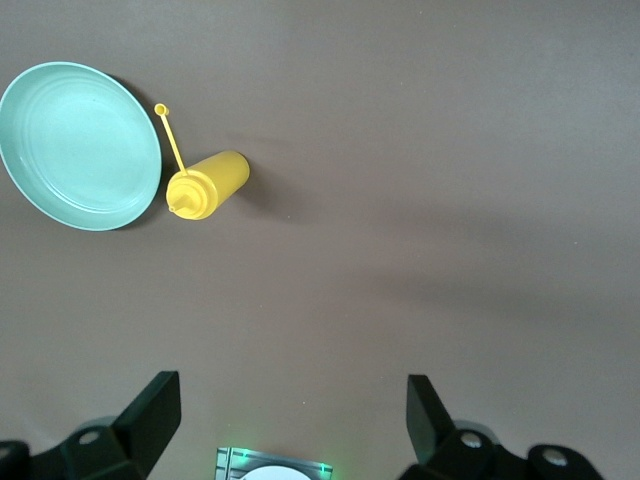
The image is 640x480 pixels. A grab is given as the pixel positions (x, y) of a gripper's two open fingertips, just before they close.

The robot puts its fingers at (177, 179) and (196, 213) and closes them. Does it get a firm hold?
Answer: No

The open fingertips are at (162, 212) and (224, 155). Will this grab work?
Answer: Yes

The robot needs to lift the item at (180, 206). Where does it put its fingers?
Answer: [[164, 175], [220, 218]]

